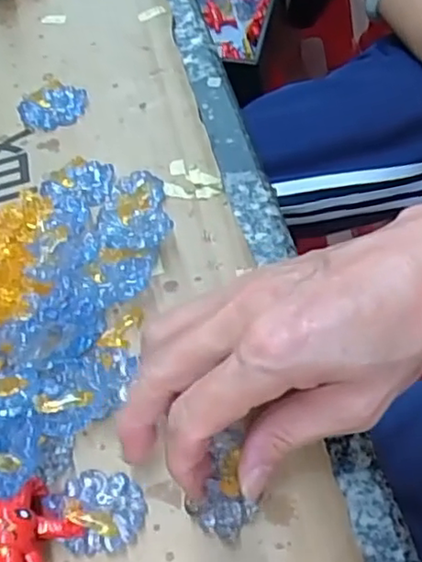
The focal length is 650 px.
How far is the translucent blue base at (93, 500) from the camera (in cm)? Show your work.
Opposite edges: (46, 506), (147, 506)
Real size ≈ 4.0 cm
Size in pixels = 147 - 46 = 101 px
Depth = focal length * real size / size in pixels = 650 * 4.0 / 101 = 25.7 cm
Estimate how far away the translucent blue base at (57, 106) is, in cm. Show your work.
Opposite edges: (17, 106), (87, 105)
Real size ≈ 4.1 cm
Size in pixels = sqrt((87 - 17)^2 + (106 - 105)^2) = 70 px
Depth = focal length * real size / size in pixels = 650 * 4.1 / 70 = 38.1 cm
